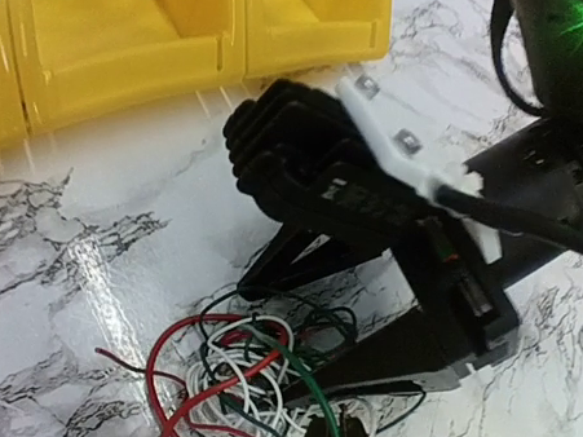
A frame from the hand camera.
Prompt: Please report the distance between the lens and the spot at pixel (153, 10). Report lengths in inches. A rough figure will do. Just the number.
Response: 10

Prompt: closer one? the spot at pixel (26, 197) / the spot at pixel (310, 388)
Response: spot at pixel (310, 388)

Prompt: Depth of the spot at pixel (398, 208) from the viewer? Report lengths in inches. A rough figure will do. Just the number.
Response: 4

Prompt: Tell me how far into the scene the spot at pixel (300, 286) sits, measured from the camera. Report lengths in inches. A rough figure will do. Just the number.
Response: 8

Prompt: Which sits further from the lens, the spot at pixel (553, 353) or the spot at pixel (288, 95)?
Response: spot at pixel (553, 353)

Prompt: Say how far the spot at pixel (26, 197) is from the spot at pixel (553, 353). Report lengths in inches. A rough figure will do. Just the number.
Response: 14

